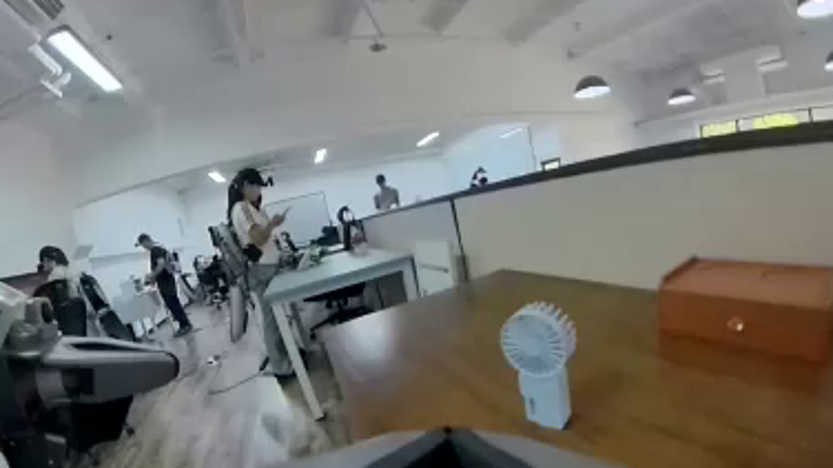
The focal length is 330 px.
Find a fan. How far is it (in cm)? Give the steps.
Pixel: (539, 362)
Edge pixels: (510, 365), (568, 365)
Size in pixels = 568 - 510 = 58 px
True size ~ 5.9 cm
Depth = focal length * true size / size in pixels = 330 * 5.9 / 58 = 33.6 cm
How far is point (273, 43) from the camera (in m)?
3.517
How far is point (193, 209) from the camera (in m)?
4.738
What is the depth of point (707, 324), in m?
0.400
